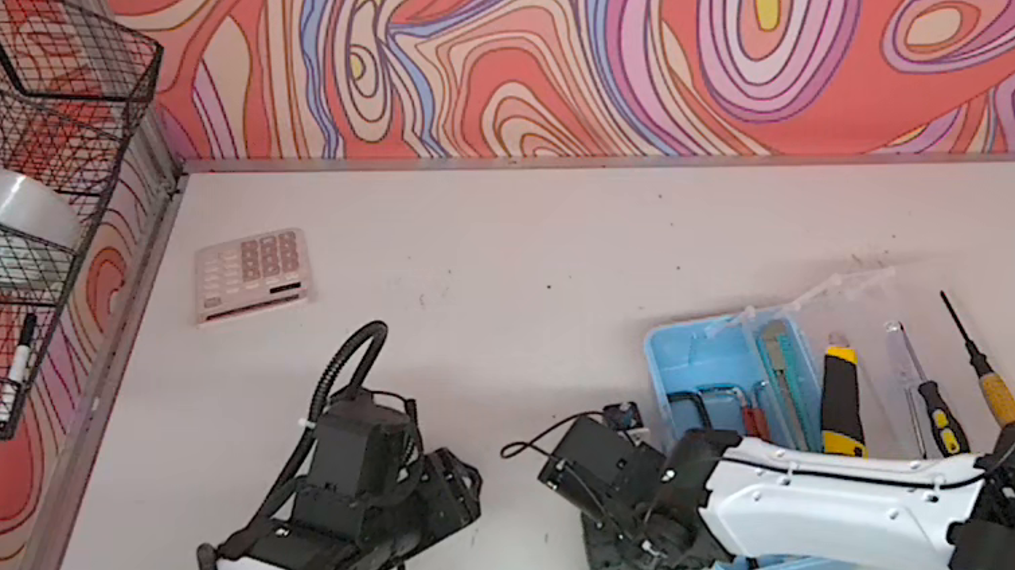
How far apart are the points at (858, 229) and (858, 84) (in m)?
0.18
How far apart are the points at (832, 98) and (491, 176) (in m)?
0.44
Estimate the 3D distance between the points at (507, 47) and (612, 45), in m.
0.12
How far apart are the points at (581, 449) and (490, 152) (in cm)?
63.2
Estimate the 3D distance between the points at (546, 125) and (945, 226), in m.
0.50
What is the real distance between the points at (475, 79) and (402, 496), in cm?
59.8
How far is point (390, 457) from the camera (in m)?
0.70
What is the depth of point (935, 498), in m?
0.53
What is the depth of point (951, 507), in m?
0.52
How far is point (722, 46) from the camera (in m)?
1.17
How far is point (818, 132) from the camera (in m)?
1.26
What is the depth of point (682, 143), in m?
1.27
